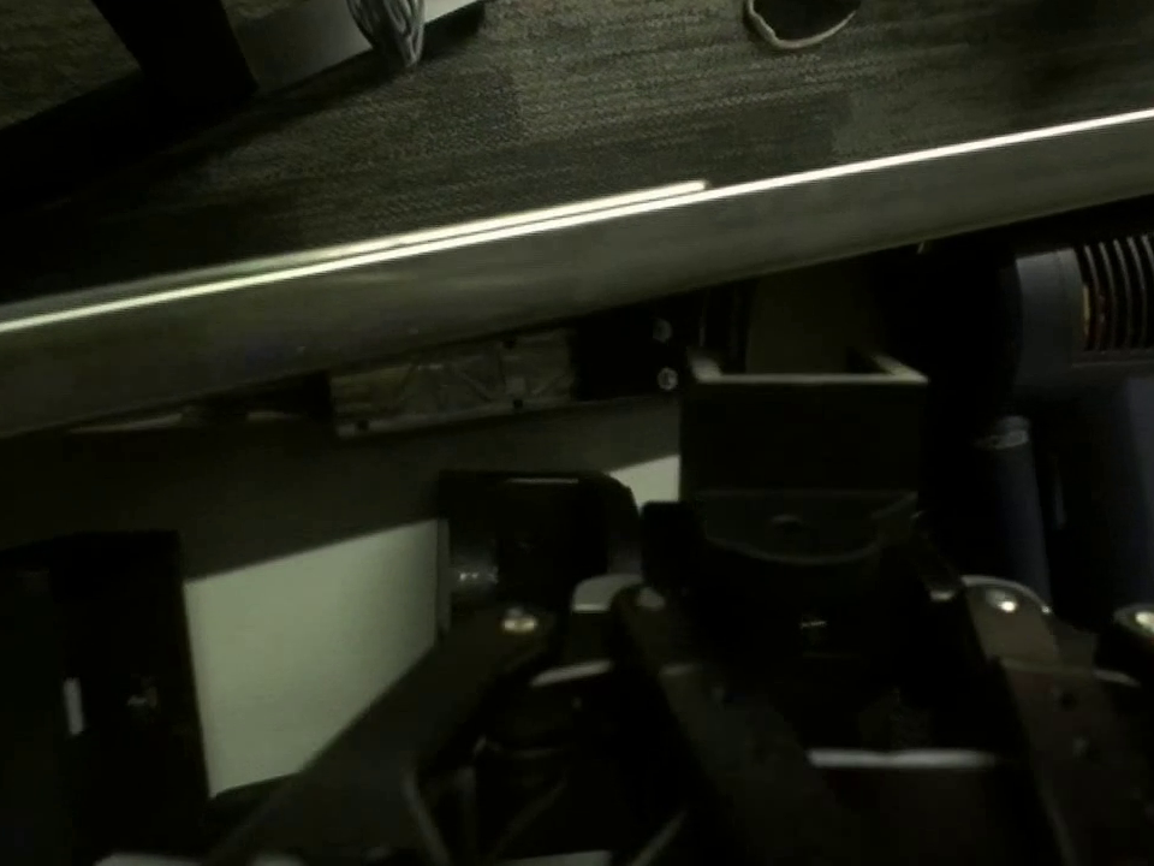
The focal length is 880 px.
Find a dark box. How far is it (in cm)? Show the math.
Location: (804, 446)
Edges: (679, 434), (922, 428)
Size in the image = sqrt((922 - 679)^2 + (434 - 428)^2) = 243 px
Actual size: about 4.1 cm
Depth = focal length * actual size / size in the image = 880 * 4.1 / 243 = 14.8 cm
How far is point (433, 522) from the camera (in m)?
0.23
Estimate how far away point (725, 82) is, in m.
1.07
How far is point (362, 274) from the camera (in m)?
0.15
